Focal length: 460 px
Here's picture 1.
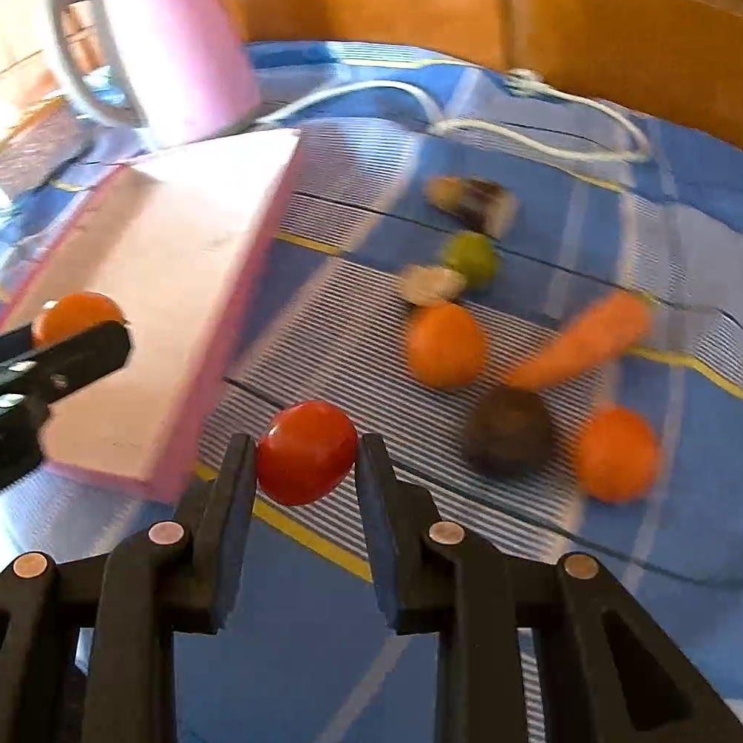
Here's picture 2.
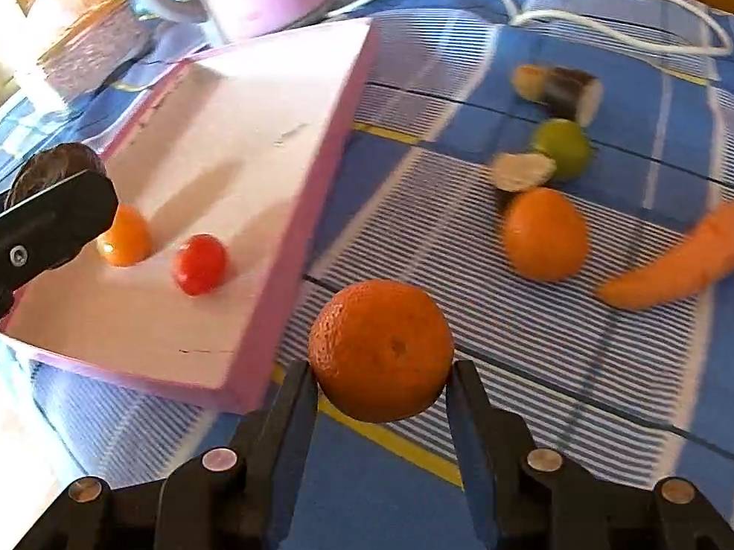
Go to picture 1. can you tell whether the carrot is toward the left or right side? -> right
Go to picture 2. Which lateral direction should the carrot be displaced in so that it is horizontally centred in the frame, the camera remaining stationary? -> left
